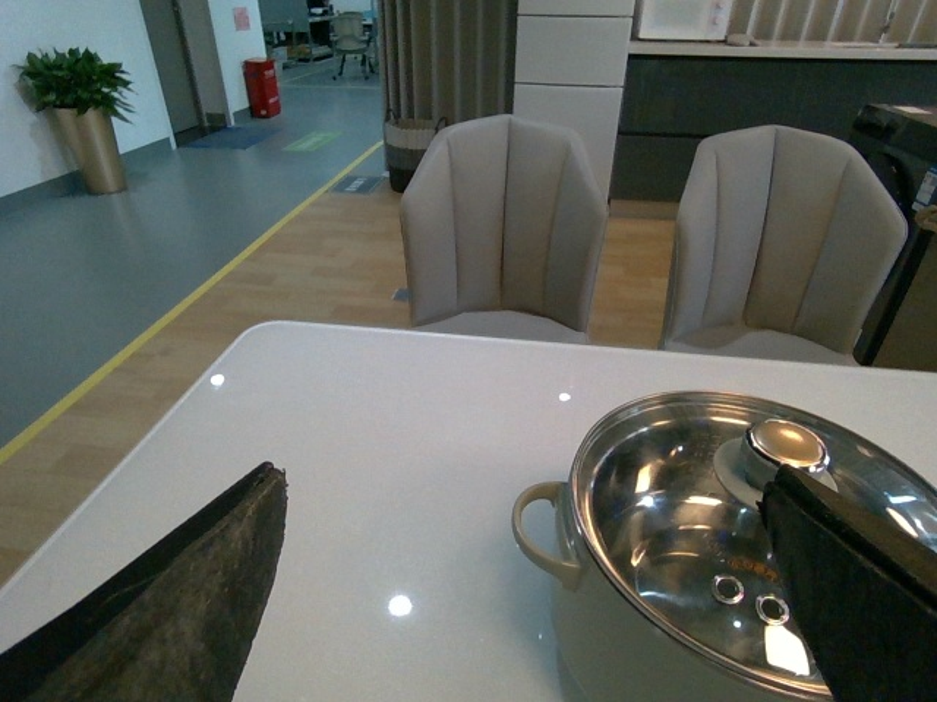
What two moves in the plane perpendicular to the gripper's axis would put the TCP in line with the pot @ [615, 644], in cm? It's 7.7 cm to the right and 24.1 cm down in the gripper's frame.
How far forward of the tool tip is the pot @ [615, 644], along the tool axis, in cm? Estimated 13.1 cm.
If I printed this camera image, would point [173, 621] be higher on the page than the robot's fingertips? No.
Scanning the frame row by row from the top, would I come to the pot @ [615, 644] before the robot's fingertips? No.
